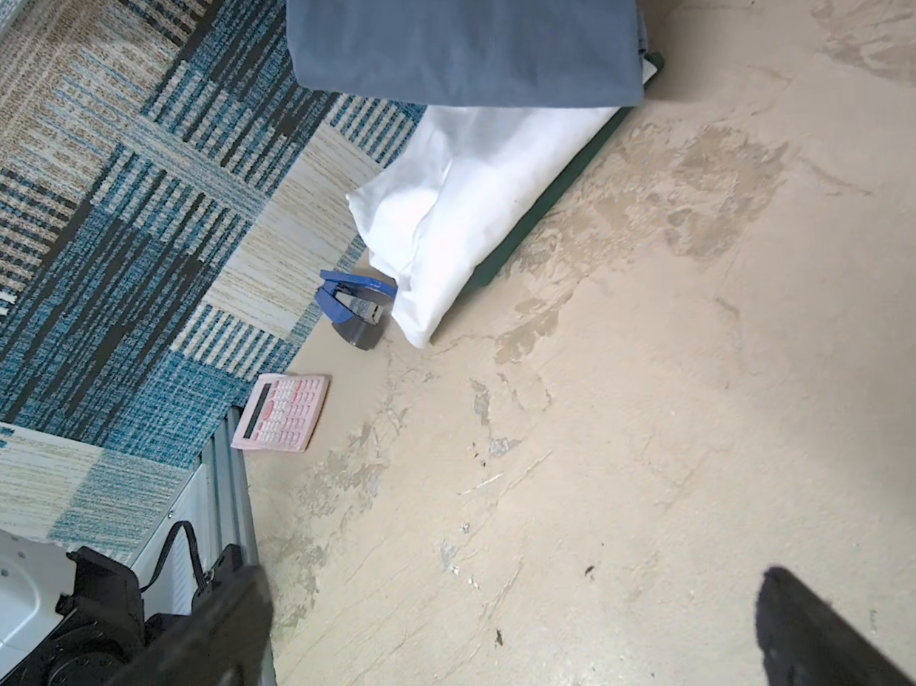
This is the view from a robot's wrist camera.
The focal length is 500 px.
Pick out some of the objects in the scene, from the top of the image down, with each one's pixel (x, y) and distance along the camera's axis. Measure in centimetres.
white cloth: [464, 177], 37.2 cm
dark green board: [486, 270], 40.4 cm
blue stapler: [357, 306], 50.1 cm
pink calculator: [282, 413], 52.7 cm

